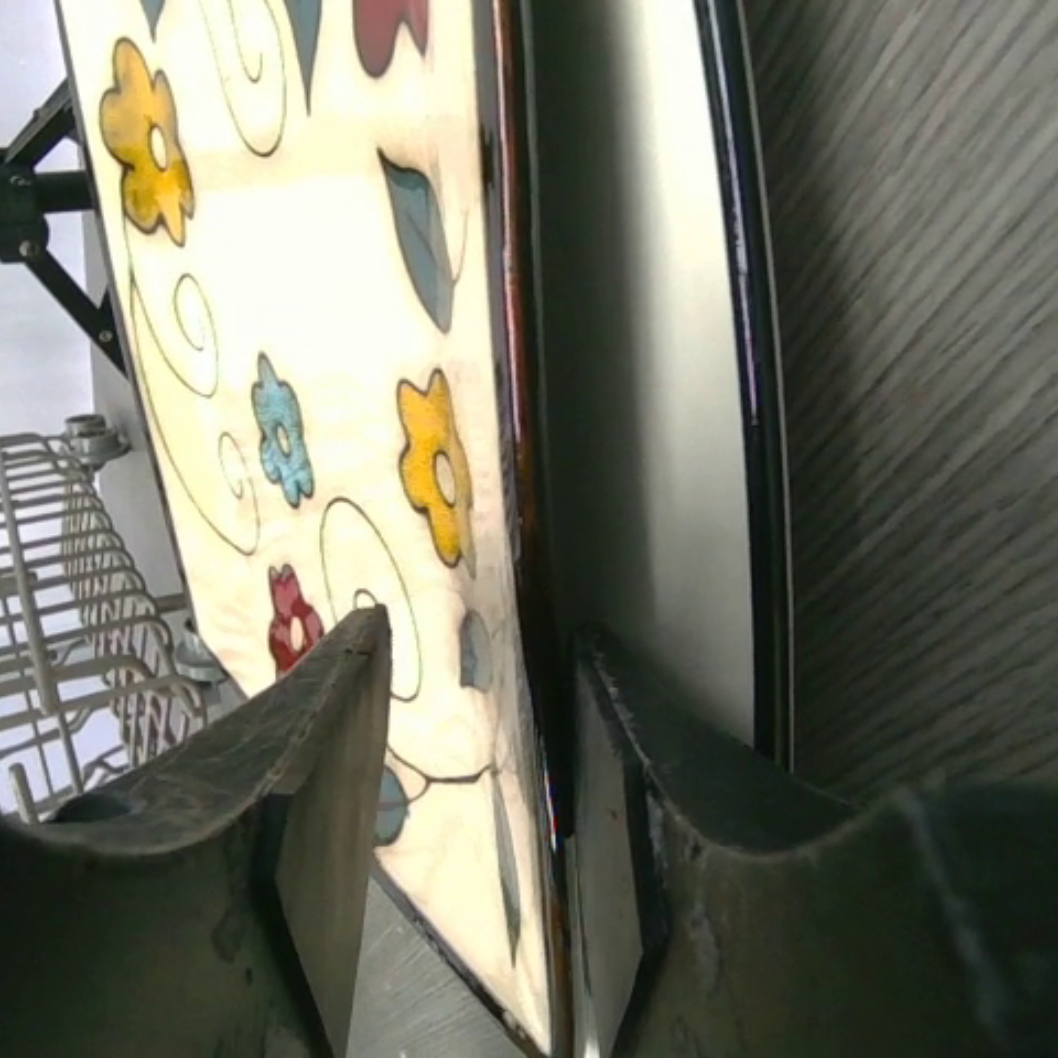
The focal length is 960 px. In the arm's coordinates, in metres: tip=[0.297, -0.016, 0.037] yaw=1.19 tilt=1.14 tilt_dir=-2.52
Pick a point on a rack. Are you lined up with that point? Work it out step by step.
Rack: pixel (23, 651)
Going straight down, the gripper lands at: (493, 634)
Error right in the picture ~ -0.229 m
Error up in the picture ~ -0.095 m
Picture right, in the arm's axes = (cos(yaw), sin(yaw)) = (cos(1.19), sin(1.19)) = (0.372, 0.928)
Picture up, in the arm's axes = (-sin(yaw), cos(yaw)) = (-0.928, 0.372)
Move = error right * picture right + error up * picture up = -0.229 * (0.372, 0.928) + (-0.095) * (-0.928, 0.372) = (0.003, -0.248) m
Target = tip + move = (0.297, -0.016) + (0.003, -0.248) = (0.300, -0.264) m
Distance to move = sqrt(0.003**2 + (-0.248)**2) = 0.248 m
Lined up (within 0.02 m)? 0.248 >= 0.02, so no
